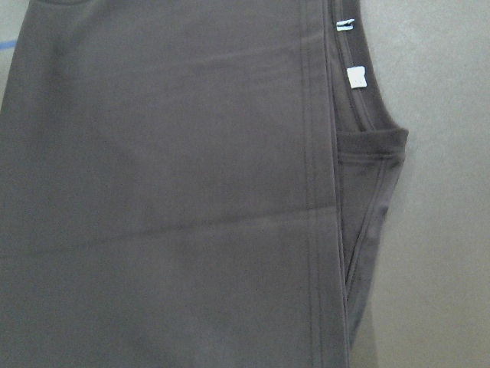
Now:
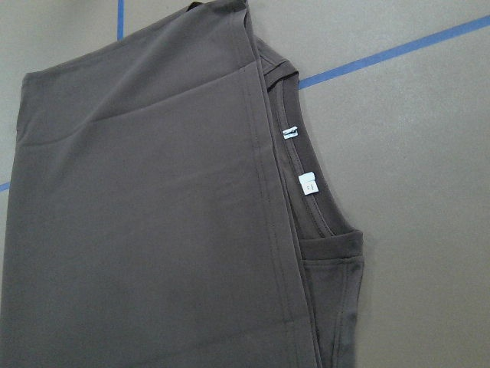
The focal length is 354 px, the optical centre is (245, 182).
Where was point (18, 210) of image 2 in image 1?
[23, 68]
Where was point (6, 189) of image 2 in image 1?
[9, 47]
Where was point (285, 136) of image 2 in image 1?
[338, 27]
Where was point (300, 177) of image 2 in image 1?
[349, 70]
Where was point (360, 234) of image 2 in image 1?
[406, 132]
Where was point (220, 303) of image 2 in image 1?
[240, 183]
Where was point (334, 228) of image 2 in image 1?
[378, 124]
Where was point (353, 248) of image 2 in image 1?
[396, 144]
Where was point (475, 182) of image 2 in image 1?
out of view
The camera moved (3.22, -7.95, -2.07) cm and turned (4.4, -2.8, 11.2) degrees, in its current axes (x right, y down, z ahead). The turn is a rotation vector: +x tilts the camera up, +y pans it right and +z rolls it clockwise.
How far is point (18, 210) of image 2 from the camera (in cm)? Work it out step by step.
Same point in image 1: (23, 68)
Lens distortion: small
Corrected for the turn = (23, 68) rotated by (-4.4, 2.8, -11.2) degrees = (35, 141)
Disparity in y = 141 - 210 = -69 px
Pixels from centre = 141 - 182 = -41 px
Depth = (focal length * move down - pixels from centre * move ahead) / disparity = (354 * (-7.95) - (-41) * (-2.07)) / (-69) = (-2814.3 - 84.87) / (-69) = -2899.17 / (-69) = 42.0 cm
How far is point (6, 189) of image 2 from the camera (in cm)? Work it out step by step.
Same point in image 1: (9, 47)
Lens distortion: small
Corrected for the turn = (9, 47) rotated by (-4.4, 2.8, -11.2) degrees = (20, 125)
Disparity in y = 125 - 189 = -64 px
Pixels from centre = 125 - 182 = -57 px
Depth = (focal length * move down - pixels from centre * move ahead) / disparity = (354 * (-7.95) - (-57) * (-2.07)) / (-64) = (-2814.3 - 117.99) / (-64) = -2932.29 / (-64) = 45.8 cm
